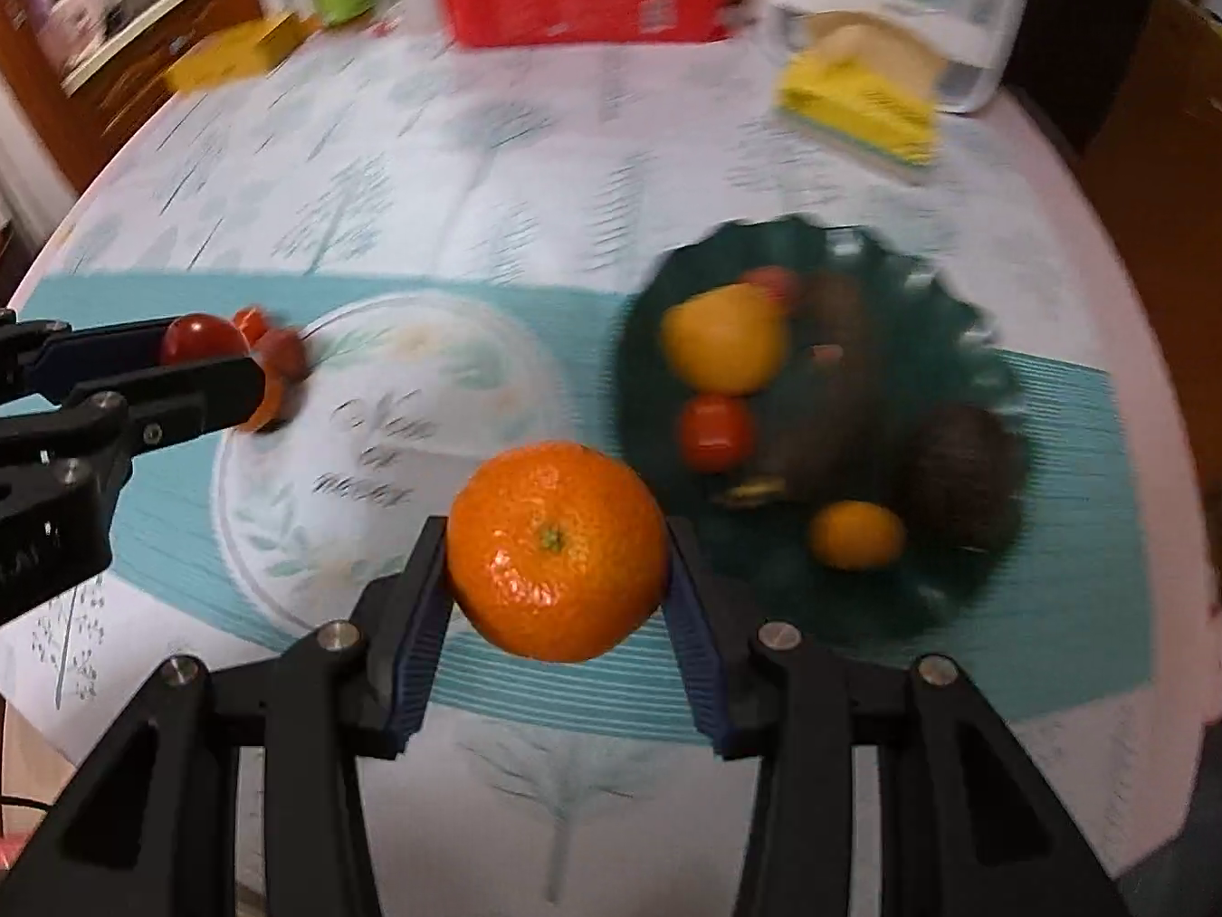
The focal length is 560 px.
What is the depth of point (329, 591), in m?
0.234
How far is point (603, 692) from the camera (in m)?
0.205
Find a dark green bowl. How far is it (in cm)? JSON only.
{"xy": [939, 345], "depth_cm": 26.3}
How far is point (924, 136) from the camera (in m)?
0.315
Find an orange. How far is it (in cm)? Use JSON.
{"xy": [556, 532], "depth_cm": 9.5}
